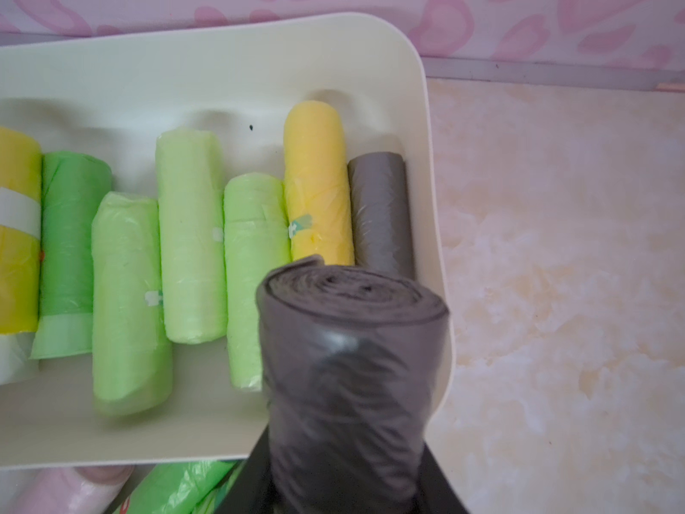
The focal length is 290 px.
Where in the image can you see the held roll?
(353,356)

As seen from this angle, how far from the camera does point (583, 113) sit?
0.271m

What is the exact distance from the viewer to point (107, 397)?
0.186 m

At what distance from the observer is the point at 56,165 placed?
20.9 centimetres

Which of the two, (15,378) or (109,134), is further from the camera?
(109,134)

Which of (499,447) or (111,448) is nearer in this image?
(111,448)

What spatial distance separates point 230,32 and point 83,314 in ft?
0.696

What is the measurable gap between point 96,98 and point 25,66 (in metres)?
0.039

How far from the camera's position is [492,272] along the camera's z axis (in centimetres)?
25.1

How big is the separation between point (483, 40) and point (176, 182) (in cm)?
29.3

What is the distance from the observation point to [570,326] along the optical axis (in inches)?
9.65

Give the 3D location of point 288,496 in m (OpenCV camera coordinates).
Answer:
(-0.012, 0.049, 0.062)

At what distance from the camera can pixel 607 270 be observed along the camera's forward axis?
252 millimetres

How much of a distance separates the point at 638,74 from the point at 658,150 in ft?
0.253

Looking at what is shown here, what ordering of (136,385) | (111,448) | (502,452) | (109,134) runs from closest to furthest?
(111,448), (136,385), (502,452), (109,134)

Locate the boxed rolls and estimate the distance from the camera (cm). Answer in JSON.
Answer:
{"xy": [191, 249], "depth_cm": 20.2}

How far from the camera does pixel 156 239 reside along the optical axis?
0.212 m

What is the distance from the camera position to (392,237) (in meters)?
0.198

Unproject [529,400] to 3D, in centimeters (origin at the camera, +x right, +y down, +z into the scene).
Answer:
(15.0, 10.8, 23.7)
